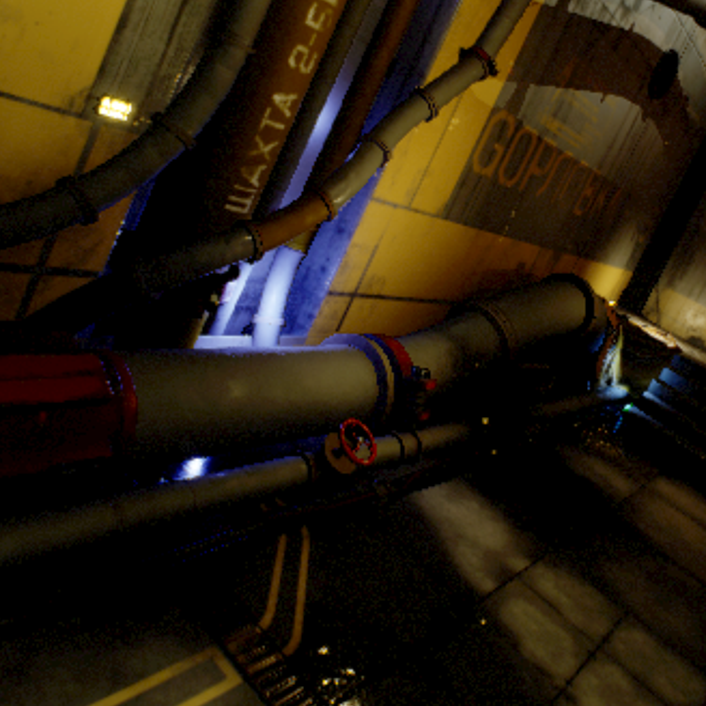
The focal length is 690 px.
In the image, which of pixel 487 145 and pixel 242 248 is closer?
pixel 242 248

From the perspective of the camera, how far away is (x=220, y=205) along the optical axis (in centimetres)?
517

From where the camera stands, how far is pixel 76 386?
405cm

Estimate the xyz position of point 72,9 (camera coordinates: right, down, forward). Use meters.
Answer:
(-1.60, -1.99, 3.93)

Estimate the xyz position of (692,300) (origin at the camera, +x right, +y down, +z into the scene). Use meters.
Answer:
(7.05, -1.10, 13.49)

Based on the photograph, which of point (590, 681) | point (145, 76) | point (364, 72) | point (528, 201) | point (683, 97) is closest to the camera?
point (145, 76)

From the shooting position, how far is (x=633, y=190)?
1162 centimetres

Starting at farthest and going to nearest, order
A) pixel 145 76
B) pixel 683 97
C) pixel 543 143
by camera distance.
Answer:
pixel 683 97 → pixel 543 143 → pixel 145 76

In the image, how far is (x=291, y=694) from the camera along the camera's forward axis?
387cm

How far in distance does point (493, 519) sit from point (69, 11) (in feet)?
16.6

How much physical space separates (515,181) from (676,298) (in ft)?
23.3

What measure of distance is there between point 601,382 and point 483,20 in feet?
22.5

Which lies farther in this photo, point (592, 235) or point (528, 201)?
point (592, 235)

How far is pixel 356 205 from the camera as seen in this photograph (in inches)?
267

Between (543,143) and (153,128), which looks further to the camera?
(543,143)

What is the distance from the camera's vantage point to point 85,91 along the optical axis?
168 inches

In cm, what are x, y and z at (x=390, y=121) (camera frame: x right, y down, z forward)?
(33, -203, 576)

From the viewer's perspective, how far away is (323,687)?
158 inches

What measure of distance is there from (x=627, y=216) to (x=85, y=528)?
1091 centimetres

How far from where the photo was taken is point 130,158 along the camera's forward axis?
14.7 ft

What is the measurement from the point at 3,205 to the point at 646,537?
21.5 feet

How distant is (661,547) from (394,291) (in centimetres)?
390

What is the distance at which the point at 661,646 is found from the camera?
559cm
